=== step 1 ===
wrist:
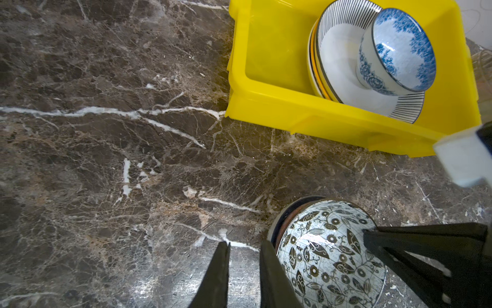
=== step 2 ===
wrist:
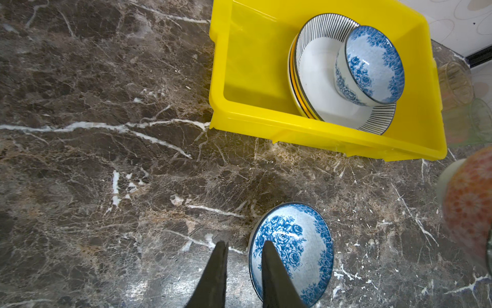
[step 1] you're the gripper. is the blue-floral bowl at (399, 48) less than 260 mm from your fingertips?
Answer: no
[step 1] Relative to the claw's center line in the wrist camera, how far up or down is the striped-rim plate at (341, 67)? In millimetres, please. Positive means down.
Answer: -81
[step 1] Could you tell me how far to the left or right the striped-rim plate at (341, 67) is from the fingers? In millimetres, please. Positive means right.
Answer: 157
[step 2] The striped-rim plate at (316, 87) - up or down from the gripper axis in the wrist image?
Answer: up
